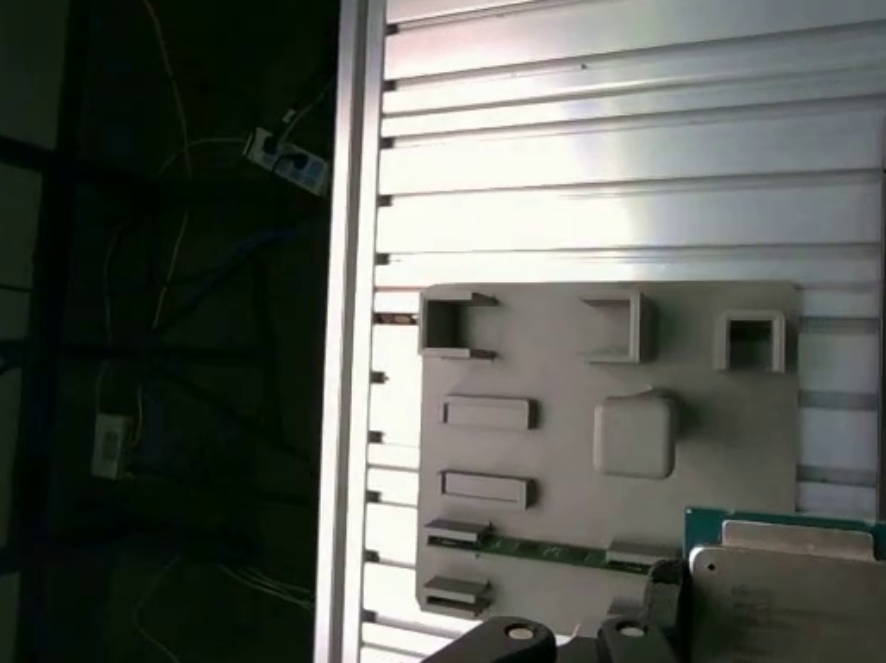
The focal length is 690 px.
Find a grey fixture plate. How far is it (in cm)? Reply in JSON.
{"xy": [600, 422], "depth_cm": 24.8}
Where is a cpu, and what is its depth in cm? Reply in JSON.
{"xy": [798, 603], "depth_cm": 15.0}
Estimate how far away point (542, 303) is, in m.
0.38
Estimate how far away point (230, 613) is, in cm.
140.9
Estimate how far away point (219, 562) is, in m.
1.42
